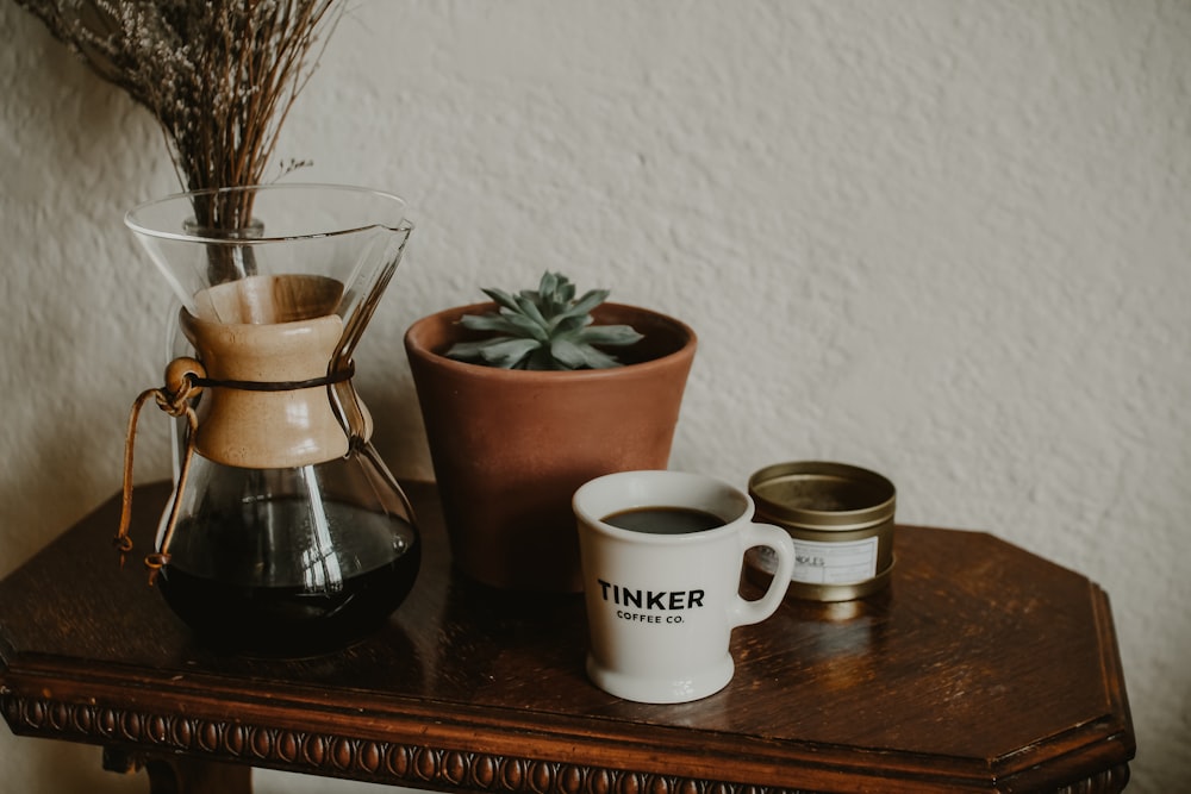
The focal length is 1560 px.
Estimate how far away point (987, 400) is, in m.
0.92
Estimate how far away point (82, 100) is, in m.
0.95
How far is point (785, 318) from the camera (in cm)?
92.1
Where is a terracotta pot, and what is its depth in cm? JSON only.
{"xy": [541, 439], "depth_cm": 77.9}
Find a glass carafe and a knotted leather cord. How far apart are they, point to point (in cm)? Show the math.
Glass carafe: at (276, 417), depth: about 73.9 cm
Knotted leather cord: at (179, 406), depth: about 73.5 cm
Gap in the image plane: about 4.5 cm
Depth gap = 73.9 - 73.5 = 0.4 cm
Straight-line distance = sqrt(gap in the image plane^2 + depth gap^2) = sqrt(4.5^2 + 0.4^2) = 4.5 cm
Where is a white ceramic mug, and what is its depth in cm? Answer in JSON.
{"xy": [668, 581], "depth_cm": 71.0}
